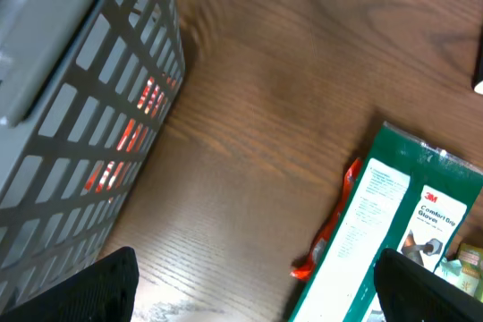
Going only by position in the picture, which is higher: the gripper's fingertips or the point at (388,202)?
the point at (388,202)
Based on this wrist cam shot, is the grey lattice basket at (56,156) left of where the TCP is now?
yes
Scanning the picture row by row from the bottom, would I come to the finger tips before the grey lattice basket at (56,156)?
yes
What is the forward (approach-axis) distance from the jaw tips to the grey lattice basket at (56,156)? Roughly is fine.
0.06 meters
